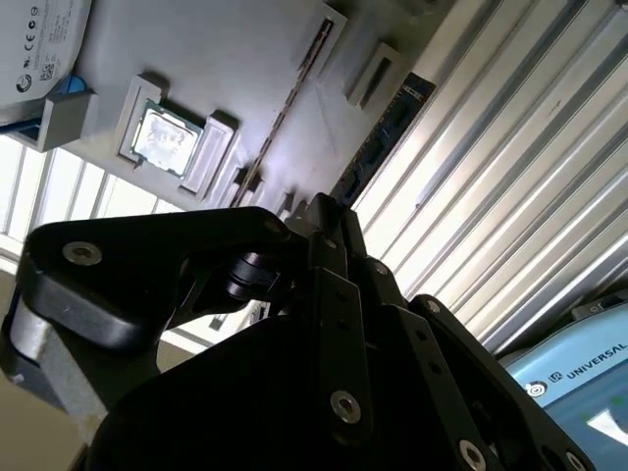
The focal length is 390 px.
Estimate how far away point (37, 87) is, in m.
0.203
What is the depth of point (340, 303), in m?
0.088
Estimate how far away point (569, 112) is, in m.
0.237
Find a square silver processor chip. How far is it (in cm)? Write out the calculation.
Pixel: (167, 139)
Edge pixels: (139, 126), (193, 153)
Size in pixels = sqrt((193 - 139)^2 + (153 - 126)^2) = 60 px
True size ≈ 3.6 cm
Depth = focal length * true size / size in pixels = 390 * 3.6 / 60 = 23.4 cm
